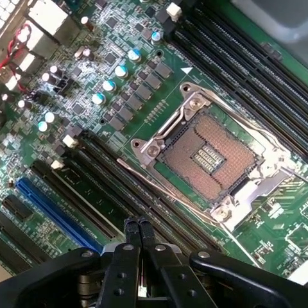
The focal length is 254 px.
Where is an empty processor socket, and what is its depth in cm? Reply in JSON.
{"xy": [207, 158], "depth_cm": 19.0}
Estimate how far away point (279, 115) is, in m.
0.175
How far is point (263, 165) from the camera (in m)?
0.182
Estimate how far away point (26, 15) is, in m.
0.169
